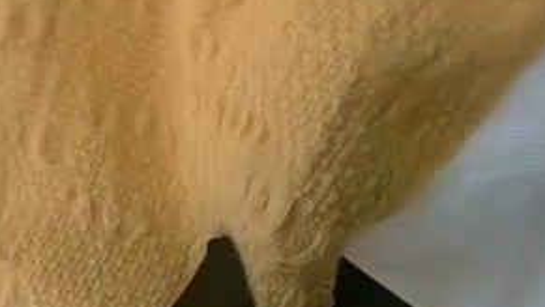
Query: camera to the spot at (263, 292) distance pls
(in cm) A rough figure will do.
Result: 8 cm
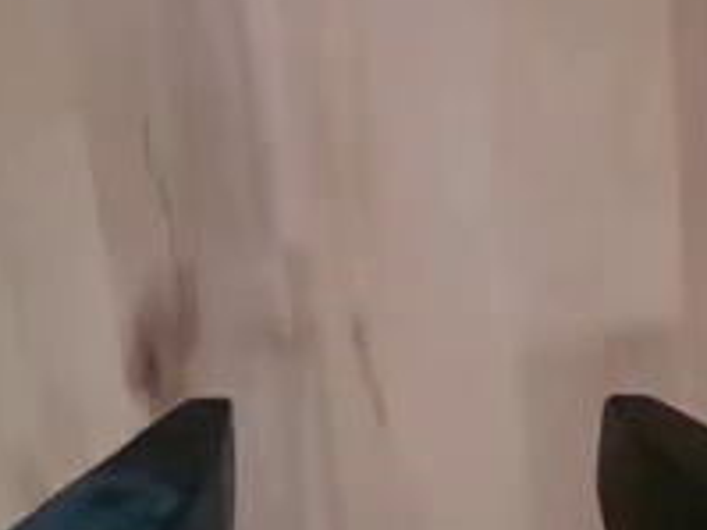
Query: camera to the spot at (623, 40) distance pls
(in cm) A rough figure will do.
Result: 26 cm
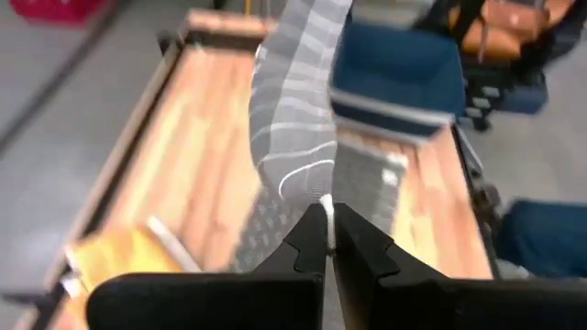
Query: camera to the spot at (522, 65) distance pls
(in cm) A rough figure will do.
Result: 98 cm
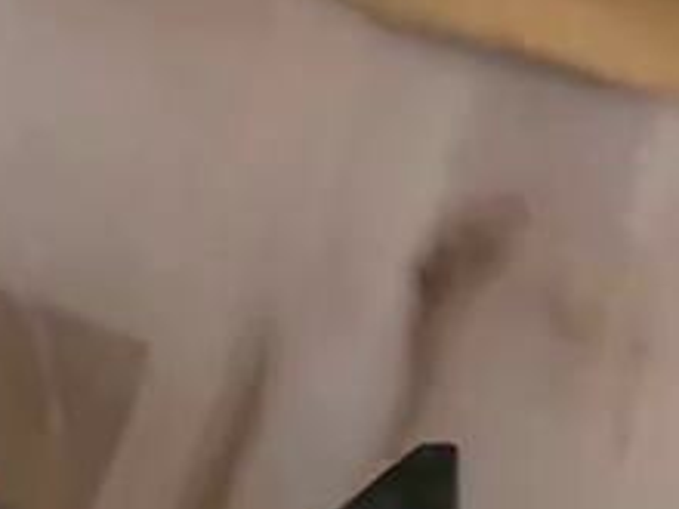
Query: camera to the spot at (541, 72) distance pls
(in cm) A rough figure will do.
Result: 20 cm
